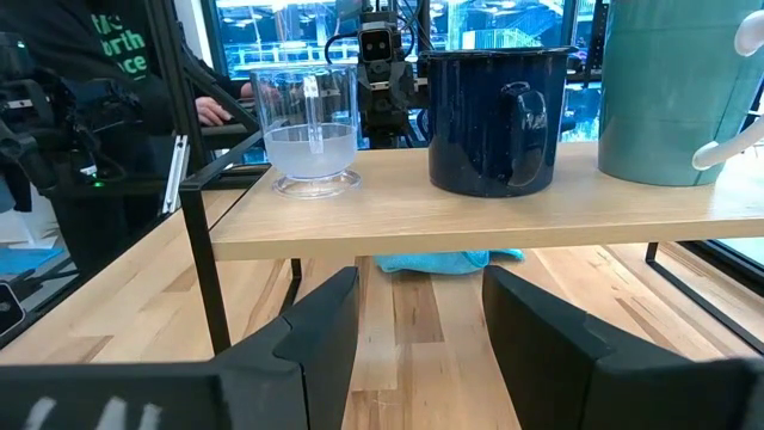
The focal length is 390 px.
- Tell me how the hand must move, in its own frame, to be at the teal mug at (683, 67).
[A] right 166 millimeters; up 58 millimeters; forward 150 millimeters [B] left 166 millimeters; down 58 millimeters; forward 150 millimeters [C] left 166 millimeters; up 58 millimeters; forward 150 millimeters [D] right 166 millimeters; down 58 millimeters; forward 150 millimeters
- A
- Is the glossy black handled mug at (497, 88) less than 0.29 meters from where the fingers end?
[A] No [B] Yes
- B
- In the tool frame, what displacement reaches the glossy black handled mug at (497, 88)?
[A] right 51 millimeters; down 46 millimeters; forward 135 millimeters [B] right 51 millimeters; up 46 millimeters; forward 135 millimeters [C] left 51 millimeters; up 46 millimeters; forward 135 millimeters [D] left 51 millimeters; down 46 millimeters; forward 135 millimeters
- B
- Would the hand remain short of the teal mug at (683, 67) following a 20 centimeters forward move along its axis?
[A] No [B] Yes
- A
